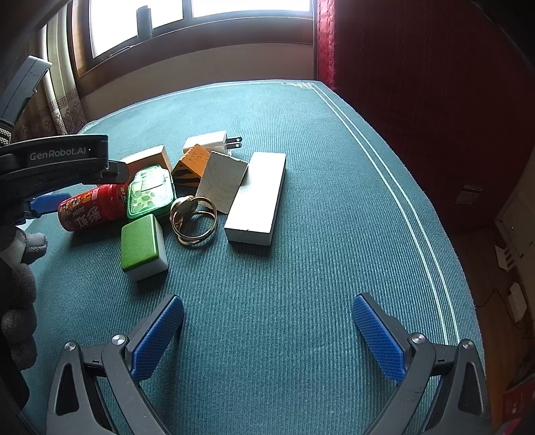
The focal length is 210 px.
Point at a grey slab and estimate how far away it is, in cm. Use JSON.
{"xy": [220, 180], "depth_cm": 14.8}
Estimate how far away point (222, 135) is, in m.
0.184
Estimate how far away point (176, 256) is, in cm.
13.2
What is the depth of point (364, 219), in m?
0.148
